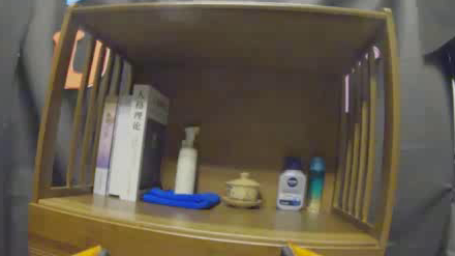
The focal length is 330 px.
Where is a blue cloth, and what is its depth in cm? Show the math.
Position in the image: (158, 196)
Endpoints: (143, 195), (218, 202)
Size in pixels = √((218 − 143)² + (202 − 195)²) = 75 px
Physical size ≈ 15.1 cm
Depth = focal length × physical size / size in pixels = 330 × 15.1 / 75 = 66.4 cm
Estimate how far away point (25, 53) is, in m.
1.257
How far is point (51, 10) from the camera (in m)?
1.332
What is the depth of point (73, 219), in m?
0.445
